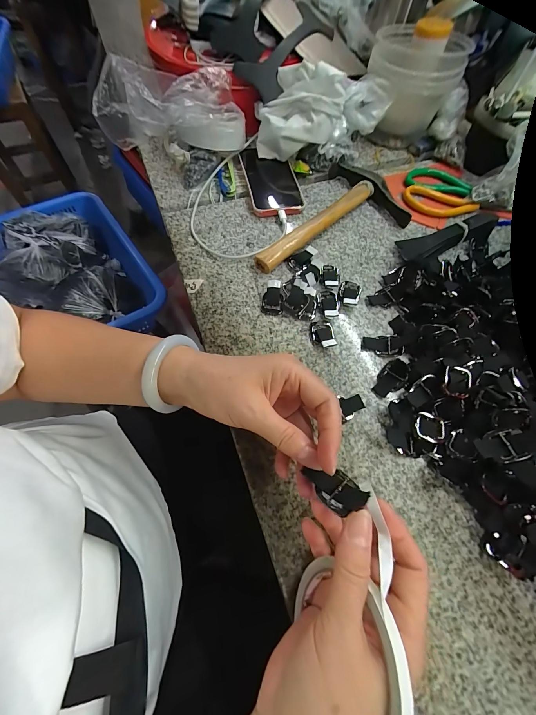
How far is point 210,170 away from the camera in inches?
16.43

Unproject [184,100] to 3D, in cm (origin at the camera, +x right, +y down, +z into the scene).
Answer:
(-10.7, -32.9, 36.4)

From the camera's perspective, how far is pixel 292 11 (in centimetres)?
45.2

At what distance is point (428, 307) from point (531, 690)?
307mm

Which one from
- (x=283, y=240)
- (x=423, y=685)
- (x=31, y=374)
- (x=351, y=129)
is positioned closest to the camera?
(x=423, y=685)

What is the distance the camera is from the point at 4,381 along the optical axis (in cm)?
24.1

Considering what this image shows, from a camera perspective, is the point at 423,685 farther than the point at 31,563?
Yes

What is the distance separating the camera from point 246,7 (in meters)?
0.41

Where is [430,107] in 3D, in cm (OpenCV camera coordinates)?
(24.8, -38.1, 43.3)

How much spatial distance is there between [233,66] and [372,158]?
0.818ft

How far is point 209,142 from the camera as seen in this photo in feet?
1.30

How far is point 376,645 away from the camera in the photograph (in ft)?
0.50

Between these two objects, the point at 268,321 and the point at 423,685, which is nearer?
the point at 423,685

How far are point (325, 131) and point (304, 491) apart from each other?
458 millimetres

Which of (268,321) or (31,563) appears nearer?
(31,563)

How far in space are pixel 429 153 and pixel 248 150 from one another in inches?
11.91

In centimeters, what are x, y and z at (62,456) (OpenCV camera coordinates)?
(-19.5, 9.5, 27.1)

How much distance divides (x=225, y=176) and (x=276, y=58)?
0.592ft

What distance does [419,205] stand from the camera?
433 millimetres

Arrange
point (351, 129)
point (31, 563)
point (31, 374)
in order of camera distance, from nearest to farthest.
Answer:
point (31, 563), point (31, 374), point (351, 129)

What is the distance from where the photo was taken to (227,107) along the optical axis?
38.4cm

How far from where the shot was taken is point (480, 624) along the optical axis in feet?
0.70

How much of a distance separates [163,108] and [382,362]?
1.370 ft
